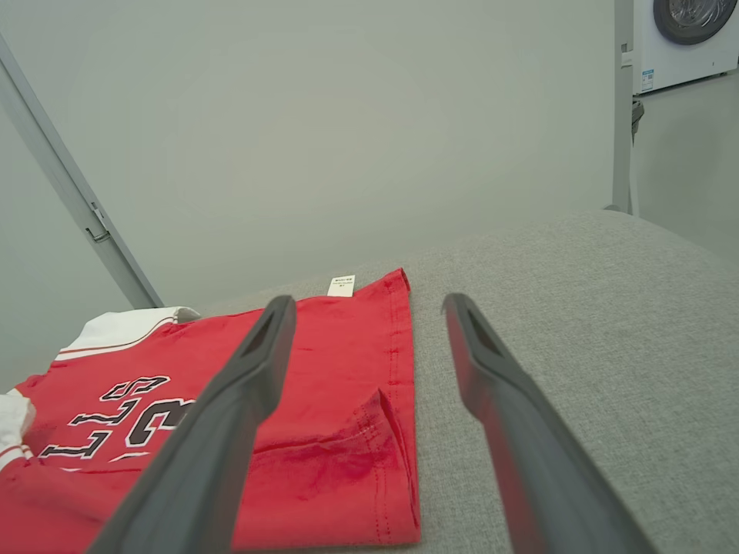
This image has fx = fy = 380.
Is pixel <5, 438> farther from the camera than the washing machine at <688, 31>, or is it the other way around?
The washing machine at <688, 31>.
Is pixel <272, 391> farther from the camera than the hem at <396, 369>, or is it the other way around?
The hem at <396, 369>.
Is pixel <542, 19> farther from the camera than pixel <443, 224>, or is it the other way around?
Pixel <443, 224>.
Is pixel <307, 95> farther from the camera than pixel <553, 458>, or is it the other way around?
Pixel <307, 95>.
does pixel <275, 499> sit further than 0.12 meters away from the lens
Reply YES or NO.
YES.
